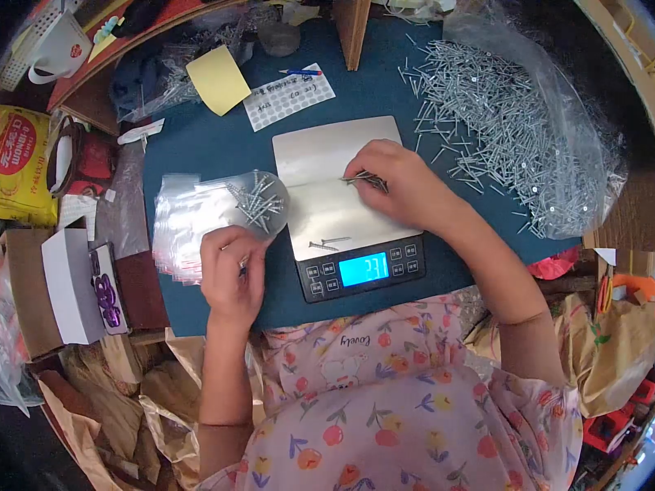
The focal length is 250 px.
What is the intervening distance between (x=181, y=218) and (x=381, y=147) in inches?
11.22

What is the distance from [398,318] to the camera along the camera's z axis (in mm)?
352

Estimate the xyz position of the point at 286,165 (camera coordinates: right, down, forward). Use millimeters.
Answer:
(-50, -97, 294)

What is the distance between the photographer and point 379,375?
285 millimetres

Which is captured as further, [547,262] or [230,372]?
[547,262]

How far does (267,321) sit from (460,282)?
0.278 meters

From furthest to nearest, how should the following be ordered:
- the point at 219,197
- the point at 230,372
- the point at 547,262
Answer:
the point at 547,262 → the point at 219,197 → the point at 230,372

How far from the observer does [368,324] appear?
1.144 ft

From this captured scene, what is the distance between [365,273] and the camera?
12.39 inches

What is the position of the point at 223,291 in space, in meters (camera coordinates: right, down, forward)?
(-0.091, 0.040, 0.204)

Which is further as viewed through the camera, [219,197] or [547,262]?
[547,262]

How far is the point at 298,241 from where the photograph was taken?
11.53 inches

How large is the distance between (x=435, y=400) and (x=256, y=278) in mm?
223

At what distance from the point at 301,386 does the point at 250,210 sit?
23.7cm

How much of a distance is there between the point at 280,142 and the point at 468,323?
0.901 meters

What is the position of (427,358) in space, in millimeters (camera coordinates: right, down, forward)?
(135, 156, 302)

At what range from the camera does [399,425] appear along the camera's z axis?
0.190 m

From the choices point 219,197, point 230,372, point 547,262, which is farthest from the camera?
point 547,262

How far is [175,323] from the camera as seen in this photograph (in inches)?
12.54

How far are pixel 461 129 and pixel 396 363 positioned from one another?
0.355m

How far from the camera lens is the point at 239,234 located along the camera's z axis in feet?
0.724

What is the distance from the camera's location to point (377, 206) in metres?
0.266
